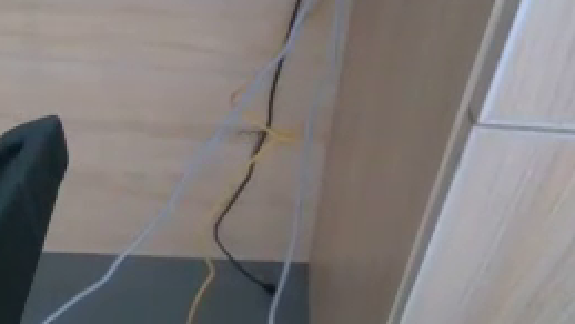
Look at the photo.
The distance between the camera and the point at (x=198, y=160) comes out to 46.9 inches.
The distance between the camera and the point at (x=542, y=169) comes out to 17.6 inches.
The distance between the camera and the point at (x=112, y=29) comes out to 40.3 inches.
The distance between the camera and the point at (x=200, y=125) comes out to 44.9 inches.
